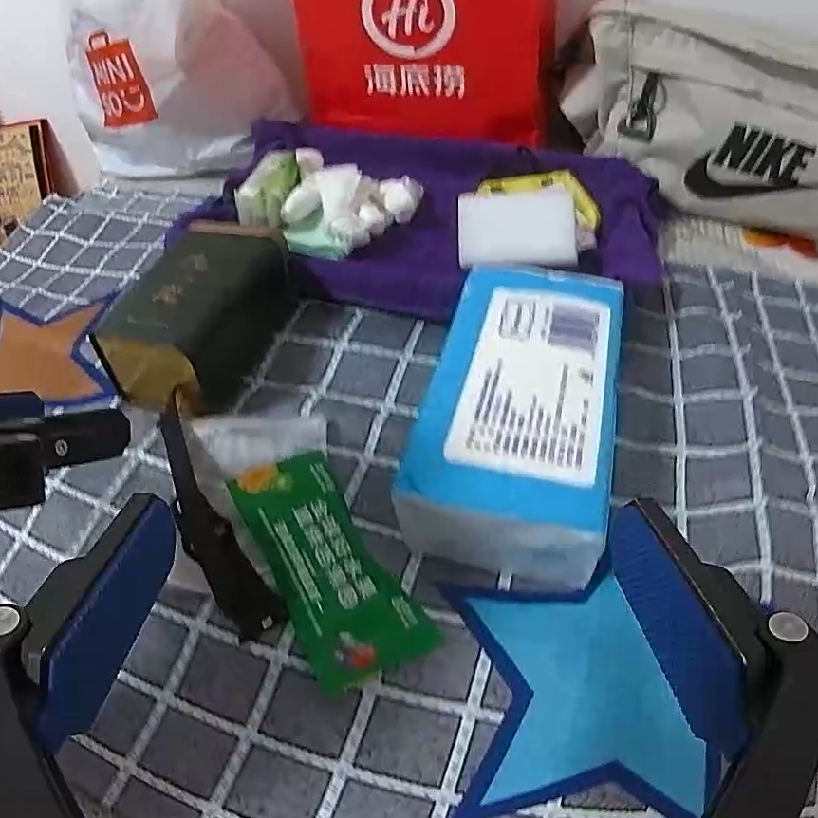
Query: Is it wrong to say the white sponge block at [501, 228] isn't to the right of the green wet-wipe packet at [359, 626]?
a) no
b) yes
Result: b
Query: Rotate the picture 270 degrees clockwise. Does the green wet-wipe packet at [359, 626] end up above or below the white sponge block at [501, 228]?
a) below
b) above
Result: a
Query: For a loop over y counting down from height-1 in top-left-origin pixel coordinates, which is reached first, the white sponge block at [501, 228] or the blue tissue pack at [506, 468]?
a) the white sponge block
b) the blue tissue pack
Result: b
